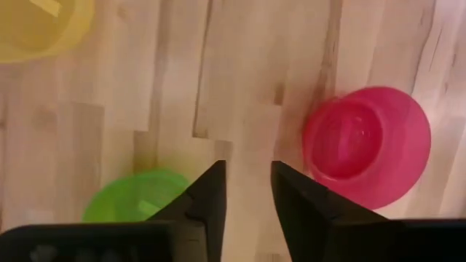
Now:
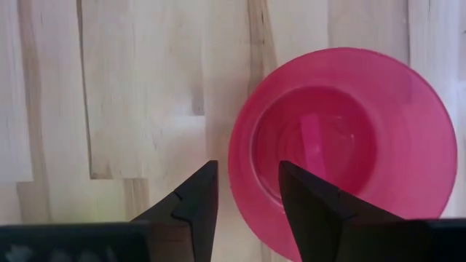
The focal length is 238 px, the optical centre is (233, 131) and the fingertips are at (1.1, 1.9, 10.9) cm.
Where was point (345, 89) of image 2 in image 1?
[372, 106]
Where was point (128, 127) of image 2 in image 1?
[226, 105]
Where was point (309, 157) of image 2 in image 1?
[341, 144]
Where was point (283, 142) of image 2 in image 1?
[330, 132]
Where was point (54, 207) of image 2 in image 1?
[160, 153]
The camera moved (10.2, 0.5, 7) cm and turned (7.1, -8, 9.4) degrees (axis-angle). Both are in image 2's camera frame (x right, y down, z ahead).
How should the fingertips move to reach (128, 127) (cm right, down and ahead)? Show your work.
Same point in image 1: (226, 105)
Lens distortion: small
With the camera's turn undone = (226, 105) rotated by (-7.1, 8, -9.4) degrees = (257, 133)
Parallax in x = 257 - 128 = 129 px
Pixels from centre = 257 - 233 = 24 px
Depth = (focal length * move right - pixels from centre * move ahead) / parallax = (238 * 10.2 - 24 * 7) / 129 = (2427.6 - 168) / 129 = 2259.6 / 129 = 17.5 cm
Right of the camera = (x - centre x) * depth / focal length = (128 - 233) * 17.5 / 238 = -7.7 cm
Down from the camera = (y - centre y) * depth / focal length = (127 - 131) * 17.5 / 238 = -0.3 cm
Offset = (right, down, depth) - fingertips = (-7.7, -0.3, 17.5) - (1.1, 1.9, 10.9) = (-8.8, -2.2, 6.6) cm
Between the fingers? no
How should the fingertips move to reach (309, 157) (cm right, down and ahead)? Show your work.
Same point in image 1: (341, 144)
Lens distortion: small
With the camera's turn undone = (341, 144) rotated by (-7.1, 8, -9.4) degrees = (389, 154)
Parallax in x = 389 - 309 = 80 px
Pixels from centre = 389 - 233 = 156 px
Depth = (focal length * move right - pixels from centre * move ahead) / parallax = (238 * 10.2 - 156 * 7) / 80 = (2427.6 - 1092) / 80 = 1335.6 / 80 = 16.7 cm
Right of the camera = (x - centre x) * depth / focal length = (309 - 233) * 16.7 / 238 = 5.3 cm
Down from the camera = (y - centre y) * depth / focal length = (157 - 131) * 16.7 / 238 = 1.8 cm
Offset = (right, down, depth) - fingertips = (5.3, 1.8, 16.7) - (1.1, 1.9, 10.9) = (4.2, -0.1, 5.8) cm
Between the fingers? no
